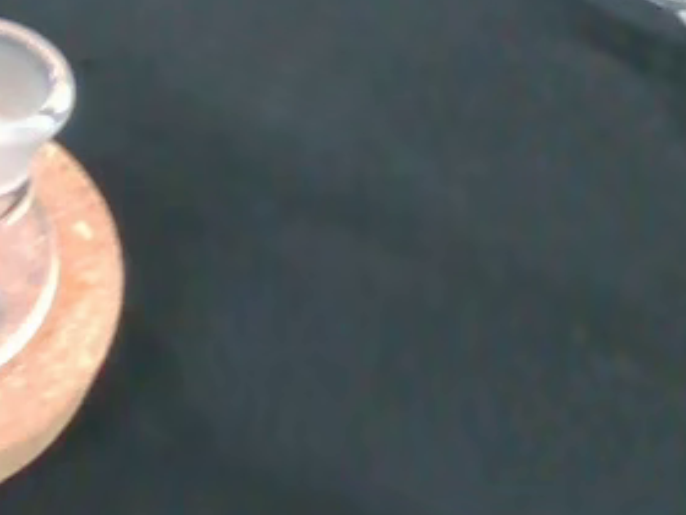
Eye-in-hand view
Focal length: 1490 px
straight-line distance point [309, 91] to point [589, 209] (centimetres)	8.0
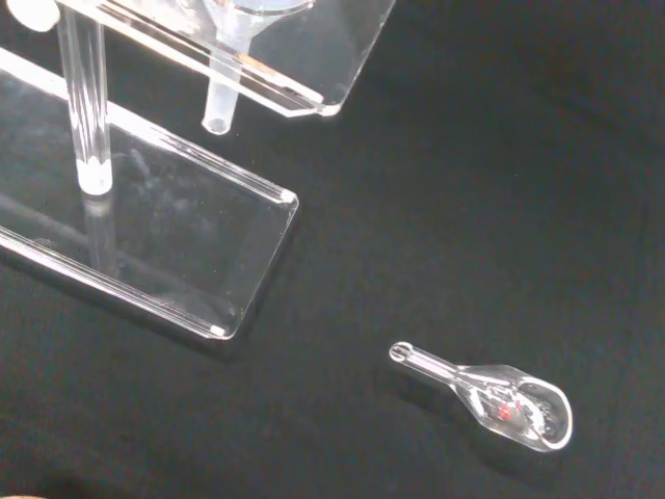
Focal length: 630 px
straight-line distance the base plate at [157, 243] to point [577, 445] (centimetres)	25.7
